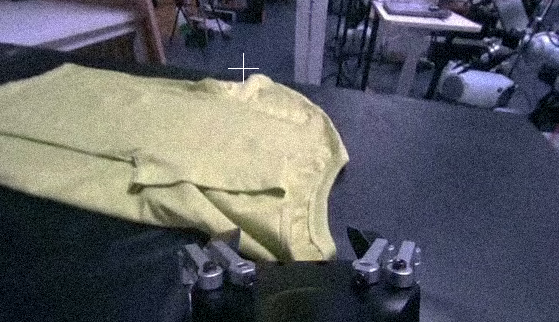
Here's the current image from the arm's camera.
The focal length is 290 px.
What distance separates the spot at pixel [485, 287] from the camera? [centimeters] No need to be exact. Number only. 24
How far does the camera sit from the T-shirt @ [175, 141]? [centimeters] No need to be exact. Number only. 39
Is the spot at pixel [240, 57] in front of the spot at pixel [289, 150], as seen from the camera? No
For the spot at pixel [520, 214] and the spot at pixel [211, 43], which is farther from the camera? spot at pixel [211, 43]
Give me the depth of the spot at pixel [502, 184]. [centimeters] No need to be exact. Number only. 34
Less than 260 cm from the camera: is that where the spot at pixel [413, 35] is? Yes
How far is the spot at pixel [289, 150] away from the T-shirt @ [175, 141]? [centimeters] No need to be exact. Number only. 15
